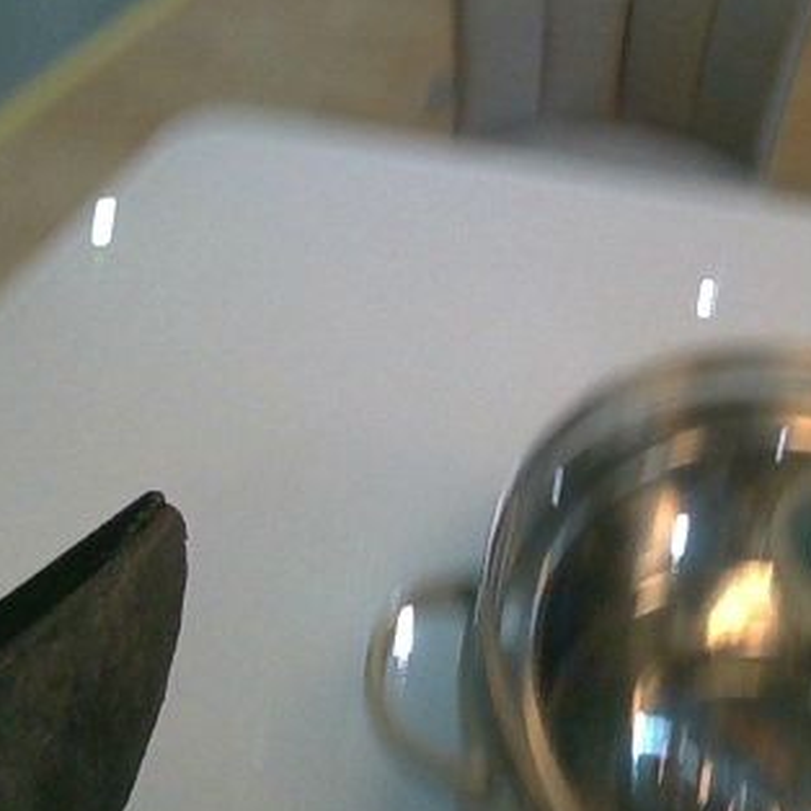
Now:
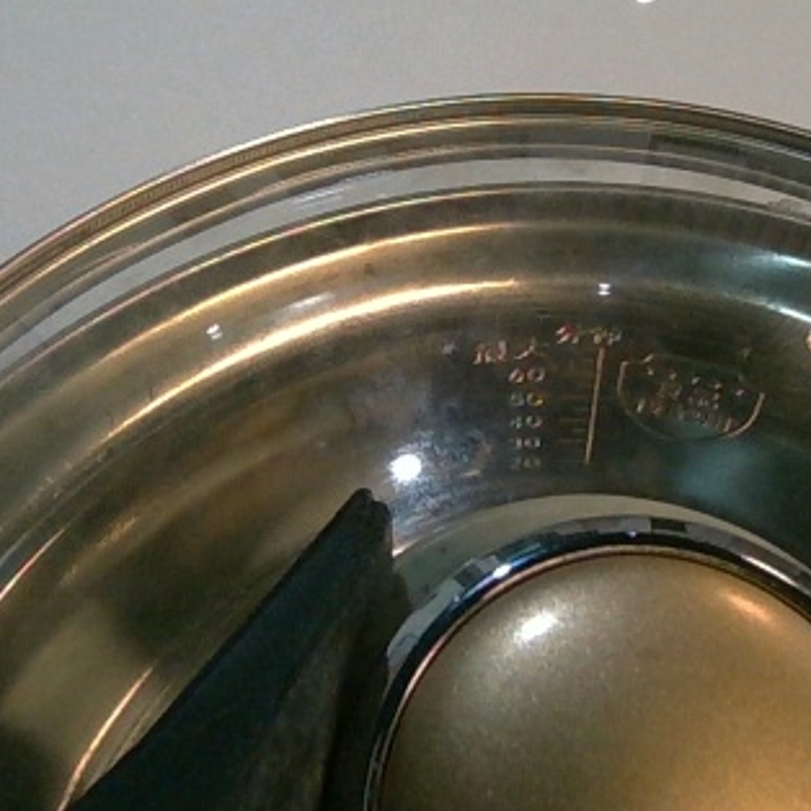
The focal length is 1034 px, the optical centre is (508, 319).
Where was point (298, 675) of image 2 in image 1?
on the gripper
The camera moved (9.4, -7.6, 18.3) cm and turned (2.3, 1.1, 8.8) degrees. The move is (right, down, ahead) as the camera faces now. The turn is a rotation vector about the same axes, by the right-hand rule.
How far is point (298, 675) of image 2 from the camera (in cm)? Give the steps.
Match in image 1: it moves with the camera, so can't triangulate
Estimated depth ≈ 7.2 cm
